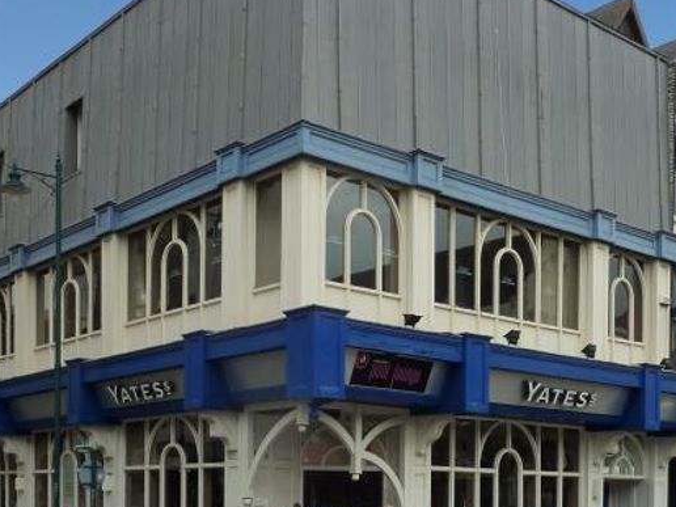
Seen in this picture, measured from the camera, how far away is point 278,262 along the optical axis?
20.0 metres

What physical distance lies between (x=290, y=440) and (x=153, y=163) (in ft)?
20.9

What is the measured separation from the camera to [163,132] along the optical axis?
76.0 ft

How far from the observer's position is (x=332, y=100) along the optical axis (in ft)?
64.7

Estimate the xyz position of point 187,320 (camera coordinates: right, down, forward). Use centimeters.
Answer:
(-276, 123, 2193)

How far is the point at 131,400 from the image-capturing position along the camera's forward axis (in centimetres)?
2315

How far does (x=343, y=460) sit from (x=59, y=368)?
19.4ft

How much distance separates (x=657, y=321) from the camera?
26.2 metres

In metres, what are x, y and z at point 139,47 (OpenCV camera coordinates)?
(-4.07, -4.22, 24.39)

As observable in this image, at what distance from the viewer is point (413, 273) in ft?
67.1

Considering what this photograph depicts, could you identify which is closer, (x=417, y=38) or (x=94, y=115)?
(x=417, y=38)

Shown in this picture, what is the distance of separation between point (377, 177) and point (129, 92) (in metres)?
6.90

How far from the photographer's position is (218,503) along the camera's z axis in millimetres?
21299

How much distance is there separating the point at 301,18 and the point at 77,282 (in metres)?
9.84

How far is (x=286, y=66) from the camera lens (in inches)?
779

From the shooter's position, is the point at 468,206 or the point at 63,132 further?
the point at 63,132

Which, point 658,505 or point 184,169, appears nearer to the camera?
point 184,169

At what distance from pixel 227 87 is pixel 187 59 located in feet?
5.80

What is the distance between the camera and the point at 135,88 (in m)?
24.4

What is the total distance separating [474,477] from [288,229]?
625cm

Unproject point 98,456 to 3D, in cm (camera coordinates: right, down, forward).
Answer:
(-487, 413, 2415)
